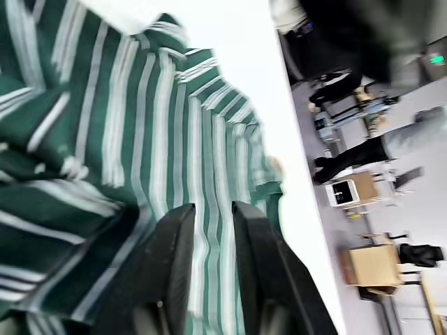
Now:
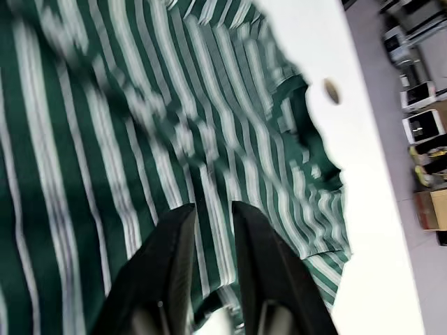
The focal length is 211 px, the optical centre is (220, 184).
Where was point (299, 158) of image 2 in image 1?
hidden
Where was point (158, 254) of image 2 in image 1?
on the gripper
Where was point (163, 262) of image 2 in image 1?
on the gripper
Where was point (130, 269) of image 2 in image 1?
on the gripper
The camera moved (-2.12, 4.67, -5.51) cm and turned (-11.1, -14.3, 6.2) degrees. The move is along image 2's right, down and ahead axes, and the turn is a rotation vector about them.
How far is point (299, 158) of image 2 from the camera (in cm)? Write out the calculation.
Match in image 1: hidden, so can't triangulate
Depth by eye ≈ 27.6 cm
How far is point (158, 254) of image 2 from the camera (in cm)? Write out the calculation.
Match in image 1: it moves with the camera, so can't triangulate
Depth by eye ≈ 6.5 cm
